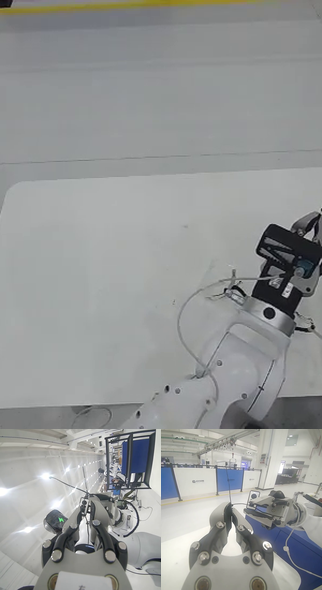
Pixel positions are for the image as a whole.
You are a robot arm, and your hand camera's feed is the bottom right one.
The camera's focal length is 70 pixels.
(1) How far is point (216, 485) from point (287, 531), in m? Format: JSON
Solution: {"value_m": 3.0}
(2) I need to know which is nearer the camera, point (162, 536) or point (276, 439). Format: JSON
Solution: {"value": "point (162, 536)"}
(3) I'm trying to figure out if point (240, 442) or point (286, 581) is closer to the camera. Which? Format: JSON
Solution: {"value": "point (286, 581)"}
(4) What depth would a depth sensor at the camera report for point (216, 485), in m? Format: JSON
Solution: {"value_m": 2.9}
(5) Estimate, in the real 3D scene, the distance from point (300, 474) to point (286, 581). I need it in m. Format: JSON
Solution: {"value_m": 7.7}
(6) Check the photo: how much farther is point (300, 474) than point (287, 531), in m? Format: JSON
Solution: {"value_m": 5.4}
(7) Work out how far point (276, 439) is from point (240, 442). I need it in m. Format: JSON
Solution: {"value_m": 3.1}
